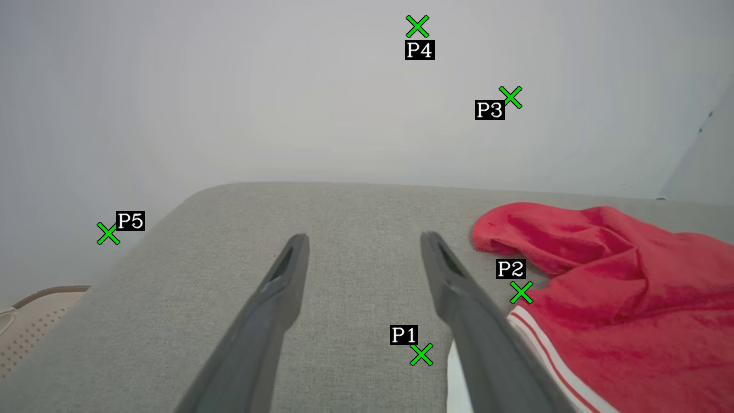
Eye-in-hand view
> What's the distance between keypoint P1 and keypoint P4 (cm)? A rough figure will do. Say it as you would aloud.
fifty centimetres
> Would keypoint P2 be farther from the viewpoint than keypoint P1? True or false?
true
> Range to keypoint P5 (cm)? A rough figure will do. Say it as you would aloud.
sixty-seven centimetres
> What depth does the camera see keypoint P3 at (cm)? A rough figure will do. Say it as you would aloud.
fifty-four centimetres
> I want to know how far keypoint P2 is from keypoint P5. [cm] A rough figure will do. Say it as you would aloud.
eighty-eight centimetres
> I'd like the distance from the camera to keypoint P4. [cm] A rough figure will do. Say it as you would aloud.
forty-eight centimetres
